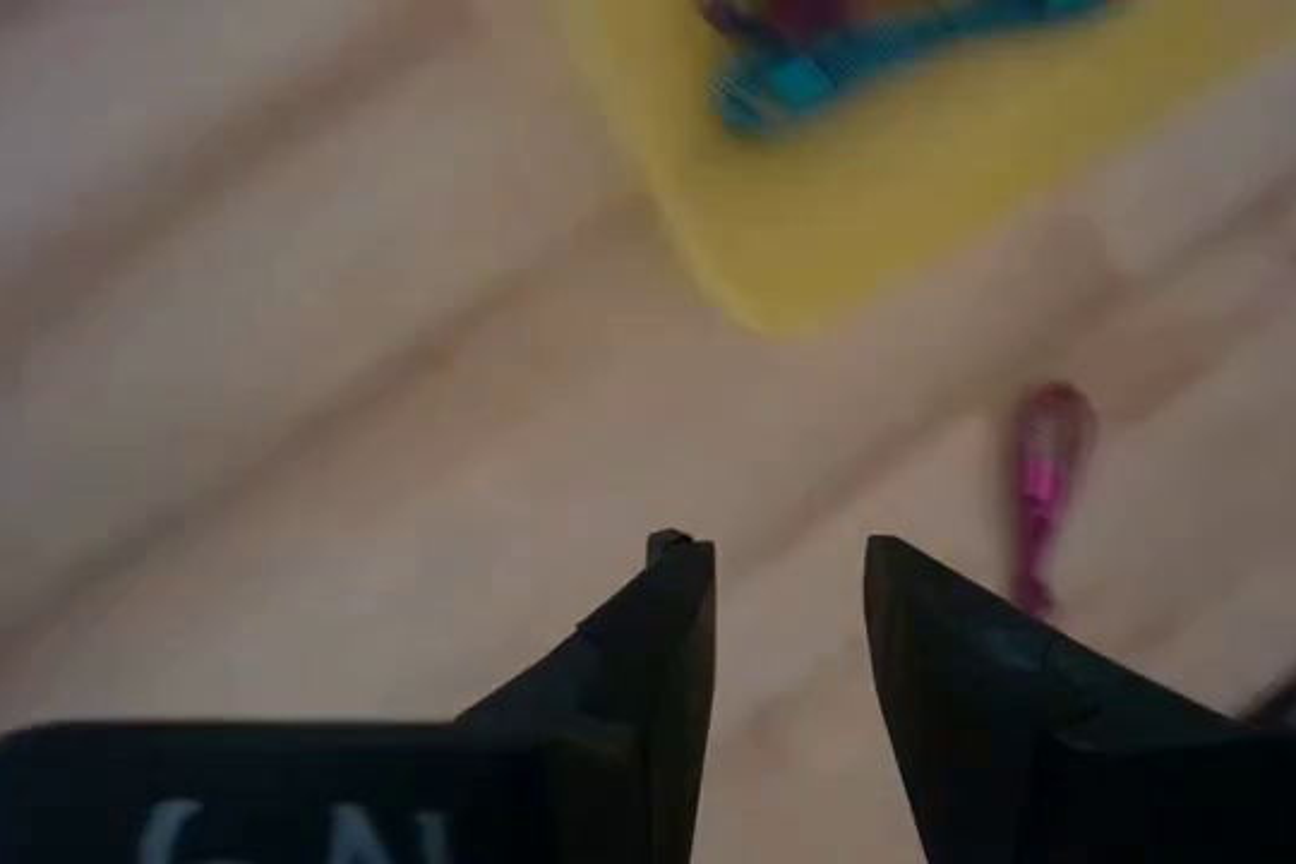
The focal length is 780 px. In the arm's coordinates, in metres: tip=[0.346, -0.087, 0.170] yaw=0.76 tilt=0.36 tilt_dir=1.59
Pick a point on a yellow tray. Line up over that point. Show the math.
Yellow tray: at (805, 214)
Spot straight below the gripper: (633, 452)
Gap right in the picture ≈ 0.064 m
Gap up in the picture ≈ 0.087 m
Picture right, in the arm's axes = (cos(yaw), sin(yaw)) = (cos(0.76), sin(0.76)) = (0.725, 0.689)
Picture up, in the arm's axes = (-sin(yaw), cos(yaw)) = (-0.689, 0.725)
Move = gap right × picture right + gap up × picture up = 0.064 × (0.725, 0.689) + 0.087 × (-0.689, 0.725) = (-0.014, 0.107) m
Target = tip + move = (0.346, -0.087) + (-0.014, 0.107) = (0.332, 0.020) m
Distance to move = √((-0.014)² + 0.107²) = 0.108 m
Lined up to begin with (within 0.02 m)? 0.108 ≥ 0.02, so no
